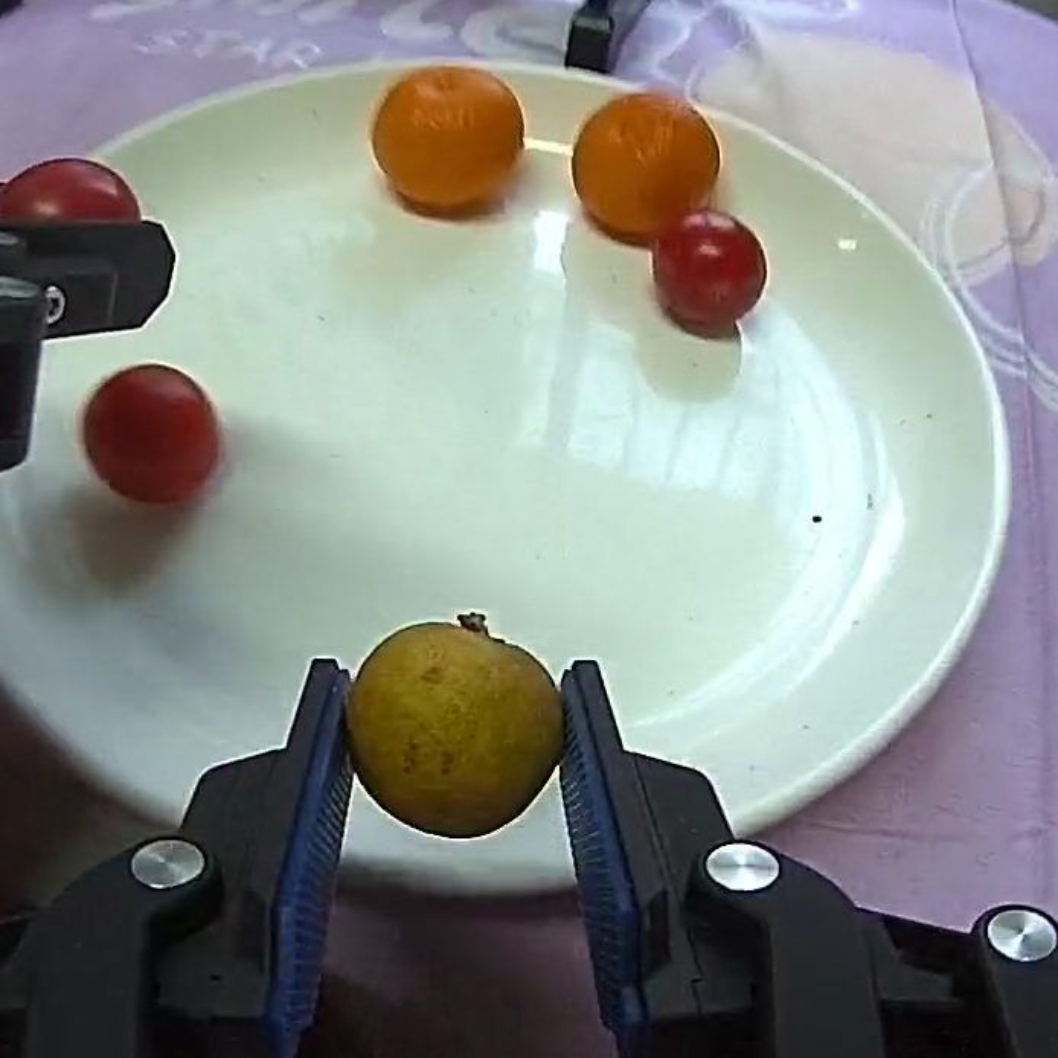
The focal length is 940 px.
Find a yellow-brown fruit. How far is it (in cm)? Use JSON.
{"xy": [452, 723], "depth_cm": 10.5}
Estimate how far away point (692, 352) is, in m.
0.243
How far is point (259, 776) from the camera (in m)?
0.094
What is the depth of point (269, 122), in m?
0.284
